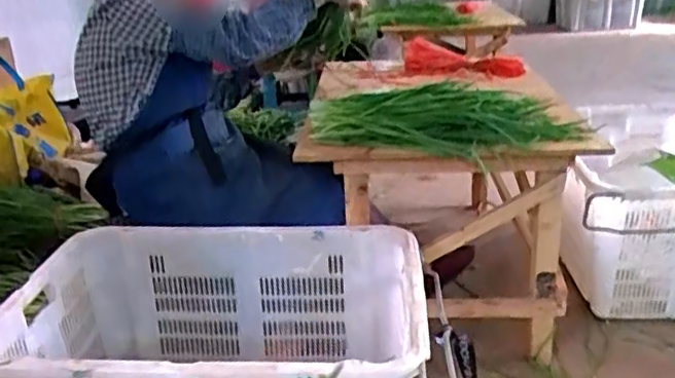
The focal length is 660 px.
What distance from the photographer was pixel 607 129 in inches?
88.81

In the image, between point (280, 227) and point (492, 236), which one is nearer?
point (280, 227)

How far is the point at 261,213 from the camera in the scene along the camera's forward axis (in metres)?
1.371

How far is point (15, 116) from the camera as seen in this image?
1.966 metres

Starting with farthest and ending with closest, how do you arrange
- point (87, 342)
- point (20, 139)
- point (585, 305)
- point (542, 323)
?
point (20, 139), point (585, 305), point (542, 323), point (87, 342)

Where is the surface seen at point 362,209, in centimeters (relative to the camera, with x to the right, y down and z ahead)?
(5.4, 4.3, 141.4)

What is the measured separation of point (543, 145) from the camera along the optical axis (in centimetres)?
136.2

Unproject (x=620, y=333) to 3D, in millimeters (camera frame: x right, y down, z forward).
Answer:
(706, 360, 1656)

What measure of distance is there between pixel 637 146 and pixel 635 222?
2.553 ft

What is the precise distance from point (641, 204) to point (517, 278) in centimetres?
54.6

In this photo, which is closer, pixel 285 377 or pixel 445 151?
pixel 285 377

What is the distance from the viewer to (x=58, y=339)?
1251 mm

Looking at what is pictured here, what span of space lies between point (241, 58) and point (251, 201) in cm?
42.8

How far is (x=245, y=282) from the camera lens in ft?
4.554

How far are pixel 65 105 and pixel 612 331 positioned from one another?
1.990m

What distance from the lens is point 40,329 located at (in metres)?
1.210

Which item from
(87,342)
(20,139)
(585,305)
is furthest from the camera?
(20,139)

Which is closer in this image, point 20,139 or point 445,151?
point 445,151

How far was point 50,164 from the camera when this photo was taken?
204.6 centimetres

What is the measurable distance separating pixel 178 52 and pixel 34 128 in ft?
2.706

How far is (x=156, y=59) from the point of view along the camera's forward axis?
4.694 feet

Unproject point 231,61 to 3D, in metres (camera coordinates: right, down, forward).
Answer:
(-0.254, -0.305, 1.586)

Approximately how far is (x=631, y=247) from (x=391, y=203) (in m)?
1.118
